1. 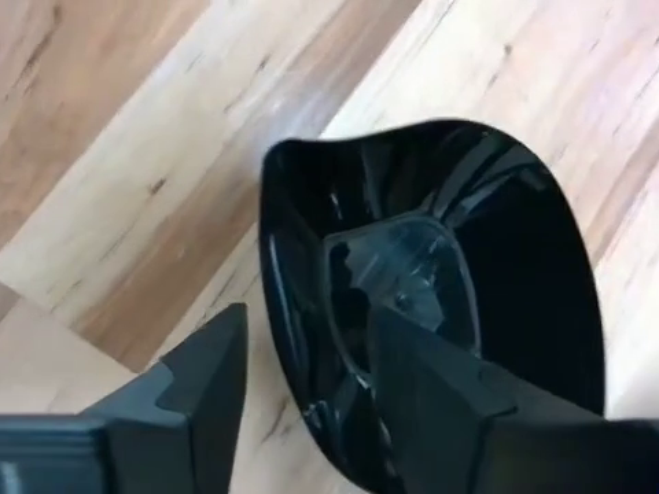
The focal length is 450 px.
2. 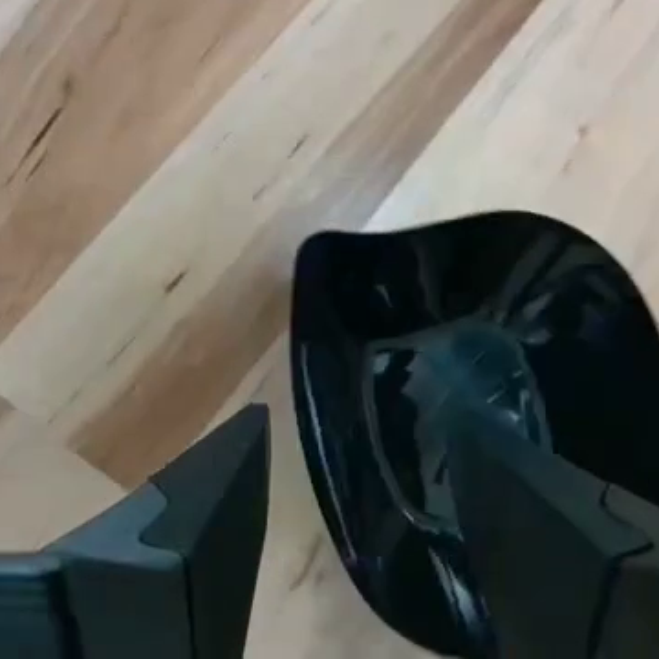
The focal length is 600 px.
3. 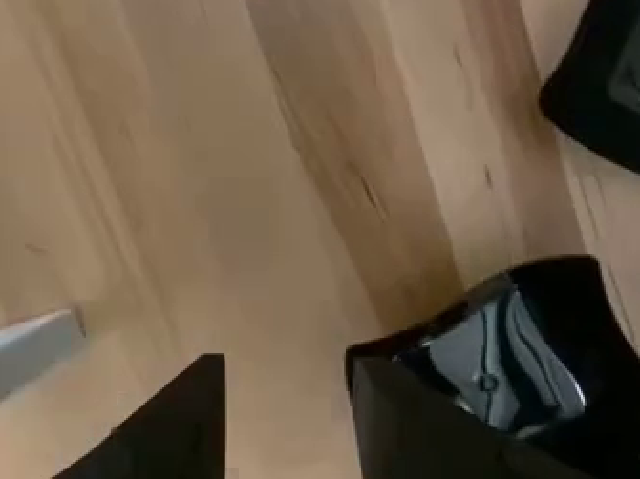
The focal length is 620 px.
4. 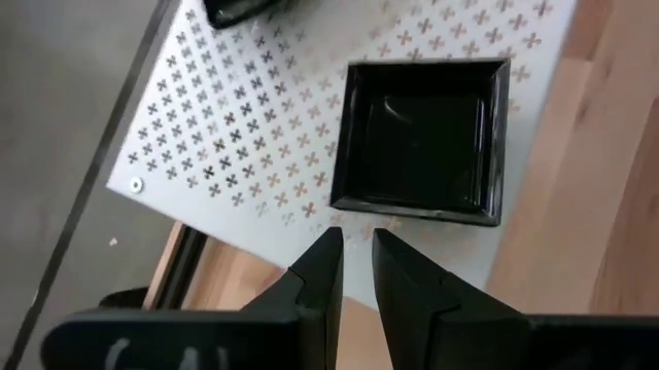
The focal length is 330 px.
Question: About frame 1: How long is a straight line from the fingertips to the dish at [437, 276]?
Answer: 1.7 in.

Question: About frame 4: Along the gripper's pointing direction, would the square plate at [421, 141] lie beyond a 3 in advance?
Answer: No.

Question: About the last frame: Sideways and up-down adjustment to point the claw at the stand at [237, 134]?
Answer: Left: 2.5 in, up: 0.8 in.

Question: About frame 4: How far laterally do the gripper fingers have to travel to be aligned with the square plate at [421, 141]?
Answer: Right: 1.1 in.

